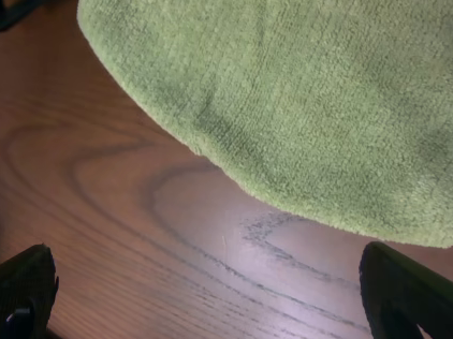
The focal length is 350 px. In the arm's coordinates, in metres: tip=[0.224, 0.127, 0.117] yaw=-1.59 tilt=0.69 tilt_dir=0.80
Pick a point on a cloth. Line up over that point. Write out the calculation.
Cloth: pixel (339, 70)
Where the gripper would land: (312, 211)
Gap right in the picture ≈ 0.014 m
Gap up in the picture ≈ 0.079 m
Picture right, in the arm's axes = (cos(yaw), sin(yaw)) = (cos(-1.59), sin(-1.59)) = (-0.019, -1.000)
Picture up, in the arm's axes = (-sin(yaw), cos(yaw)) = (1.000, -0.019)
Move = gap right · picture right + gap up · picture up = 0.014 · (-0.019, -1.000) + 0.079 · (1.000, -0.019) = (0.079, -0.016) m
New position = tip + move = (0.224, 0.127) + (0.079, -0.016) = (0.303, 0.111) m
Distance to move = √(0.079² + (-0.016)²) = 0.081 m
Lined up already (within 0.02 m)? 0.081 ≥ 0.02, so no
